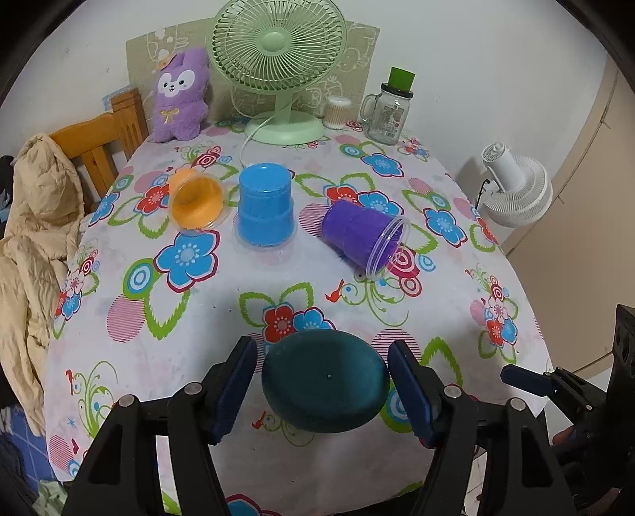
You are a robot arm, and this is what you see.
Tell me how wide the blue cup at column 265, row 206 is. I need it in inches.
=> Approx. 2.3 inches.
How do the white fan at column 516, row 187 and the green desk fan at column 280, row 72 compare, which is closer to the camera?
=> The green desk fan.
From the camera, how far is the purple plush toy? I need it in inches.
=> Approx. 13.3 inches.
